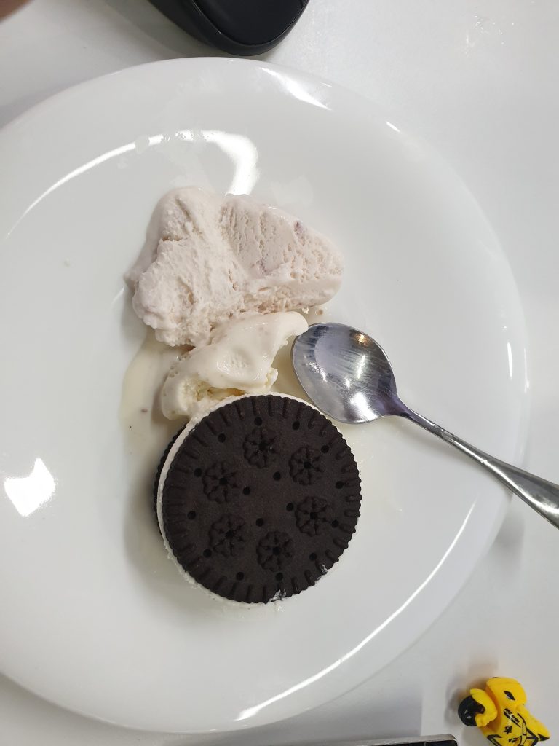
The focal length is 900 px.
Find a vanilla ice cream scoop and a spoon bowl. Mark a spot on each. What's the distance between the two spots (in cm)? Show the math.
Vanilla ice cream scoop: at (226, 265), depth: about 31.7 cm
Spoon bowl: at (345, 373), depth: about 33.7 cm
Gap in the image plane: about 5.8 cm
Depth gap = 33.7 - 31.7 = 2.0 cm
Straight-line distance = sqrt(gap in the image plane^2 + depth gap^2) = sqrt(5.8^2 + 2.0^2) = 6.1 cm
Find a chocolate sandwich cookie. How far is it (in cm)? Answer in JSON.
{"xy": [258, 497], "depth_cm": 30.9}
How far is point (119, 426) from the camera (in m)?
0.314
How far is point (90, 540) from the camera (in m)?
0.307
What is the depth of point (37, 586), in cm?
29.6
